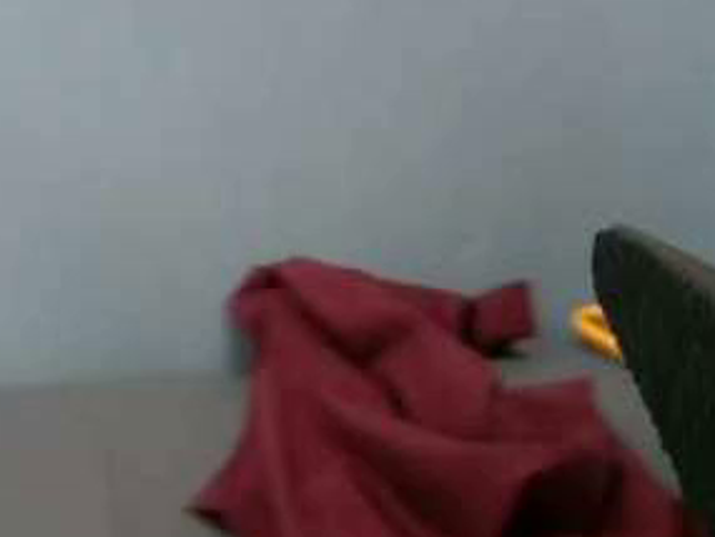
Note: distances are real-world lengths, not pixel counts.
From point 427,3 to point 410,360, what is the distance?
8.29 inches

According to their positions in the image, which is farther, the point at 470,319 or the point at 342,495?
the point at 470,319

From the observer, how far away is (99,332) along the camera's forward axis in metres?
0.651

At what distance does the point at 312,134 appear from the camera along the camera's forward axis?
0.648 m

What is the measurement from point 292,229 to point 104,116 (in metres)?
0.174

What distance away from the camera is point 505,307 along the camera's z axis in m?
0.690

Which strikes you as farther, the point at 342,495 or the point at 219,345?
the point at 219,345

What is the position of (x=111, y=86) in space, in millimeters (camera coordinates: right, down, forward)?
(-183, -101, 583)

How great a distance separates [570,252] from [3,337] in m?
0.509

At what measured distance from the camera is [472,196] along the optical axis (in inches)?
28.83

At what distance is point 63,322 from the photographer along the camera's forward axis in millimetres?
639

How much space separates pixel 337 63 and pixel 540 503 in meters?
0.300

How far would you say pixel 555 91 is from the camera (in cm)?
71.2

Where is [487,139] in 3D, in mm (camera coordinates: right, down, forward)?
(105, -81, 709)

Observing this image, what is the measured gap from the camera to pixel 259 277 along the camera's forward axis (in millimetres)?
671

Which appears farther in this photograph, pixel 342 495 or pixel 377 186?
pixel 377 186

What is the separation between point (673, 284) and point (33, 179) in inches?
21.76

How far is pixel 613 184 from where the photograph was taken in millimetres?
772

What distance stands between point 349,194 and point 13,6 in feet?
0.946

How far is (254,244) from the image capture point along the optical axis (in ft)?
2.214

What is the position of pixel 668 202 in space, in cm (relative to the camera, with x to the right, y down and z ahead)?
(27.7, -4.6, 80.1)
